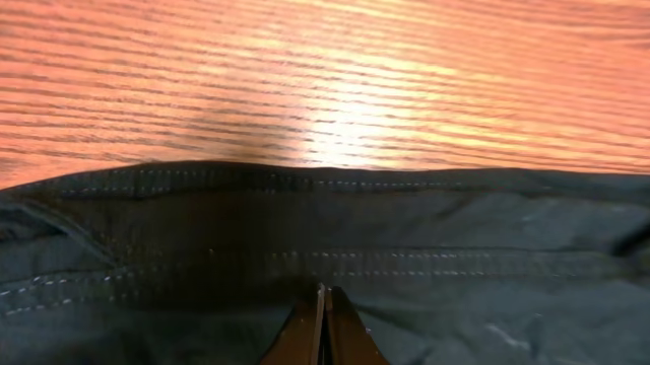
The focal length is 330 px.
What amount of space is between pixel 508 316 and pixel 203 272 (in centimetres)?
13.9

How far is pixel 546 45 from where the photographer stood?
0.520ft

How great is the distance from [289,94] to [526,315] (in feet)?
0.49

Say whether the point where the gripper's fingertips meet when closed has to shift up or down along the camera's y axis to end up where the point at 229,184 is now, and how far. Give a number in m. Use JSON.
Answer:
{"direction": "up", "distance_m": 0.033}

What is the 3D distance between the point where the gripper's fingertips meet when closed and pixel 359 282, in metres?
0.05

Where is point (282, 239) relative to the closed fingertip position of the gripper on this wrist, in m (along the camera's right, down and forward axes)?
(-0.017, -0.010, 0.041)

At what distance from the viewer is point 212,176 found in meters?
0.13

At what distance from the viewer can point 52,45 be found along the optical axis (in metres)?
0.12

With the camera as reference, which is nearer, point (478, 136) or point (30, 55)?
point (30, 55)

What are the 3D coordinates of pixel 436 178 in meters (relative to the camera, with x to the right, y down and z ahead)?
(0.050, -0.002, 0.150)

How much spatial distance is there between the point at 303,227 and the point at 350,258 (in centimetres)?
2.4

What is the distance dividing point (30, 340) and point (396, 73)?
0.17 m

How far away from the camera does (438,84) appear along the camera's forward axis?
14.9 cm

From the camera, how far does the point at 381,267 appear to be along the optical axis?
143 millimetres

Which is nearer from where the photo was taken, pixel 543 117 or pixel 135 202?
pixel 135 202

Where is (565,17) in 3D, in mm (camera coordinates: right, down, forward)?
(117, -81, 160)

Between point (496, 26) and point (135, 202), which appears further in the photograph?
point (496, 26)

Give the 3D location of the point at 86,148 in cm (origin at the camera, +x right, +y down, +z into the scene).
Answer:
(-9.1, -1.3, 12.4)

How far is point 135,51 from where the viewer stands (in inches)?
4.95

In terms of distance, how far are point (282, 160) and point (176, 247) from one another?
2.12 inches

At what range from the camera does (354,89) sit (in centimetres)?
14.2

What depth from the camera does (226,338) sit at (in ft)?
0.44

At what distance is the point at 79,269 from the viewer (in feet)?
0.39

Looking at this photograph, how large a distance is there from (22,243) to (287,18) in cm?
13.1

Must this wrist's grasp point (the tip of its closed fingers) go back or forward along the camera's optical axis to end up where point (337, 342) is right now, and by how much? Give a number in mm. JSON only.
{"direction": "back", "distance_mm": 33}
